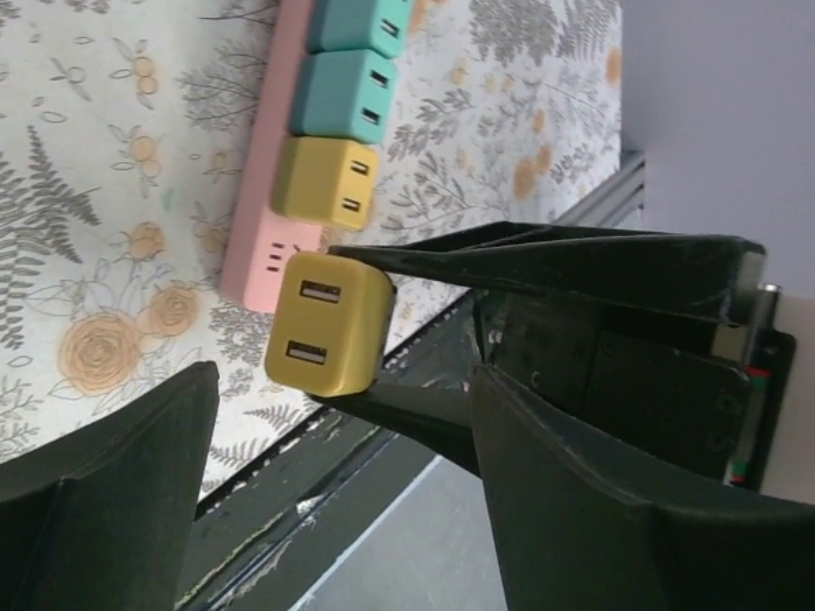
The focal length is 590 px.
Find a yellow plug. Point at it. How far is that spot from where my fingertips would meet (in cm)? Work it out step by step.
Where the fingertips would meet: pixel (343, 366), depth ~ 14.9 cm
Yellow plug: pixel (335, 300), depth ~ 17.0 cm
Ahead = object depth - fingertip depth = 17.0 - 14.9 = 2.1 cm
Right of the fingertips ~ -0.3 cm
Down from the fingertips ~ -1.6 cm
Straight-line distance = sqrt(ahead**2 + right**2 + down**2) = sqrt(2.1**2 + (-0.3)**2 + (-1.6)**2) = 2.7 cm
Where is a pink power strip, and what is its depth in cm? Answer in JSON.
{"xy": [270, 237], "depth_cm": 30.7}
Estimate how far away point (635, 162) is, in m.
0.740
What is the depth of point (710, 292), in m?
0.143
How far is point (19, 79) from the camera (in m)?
0.233
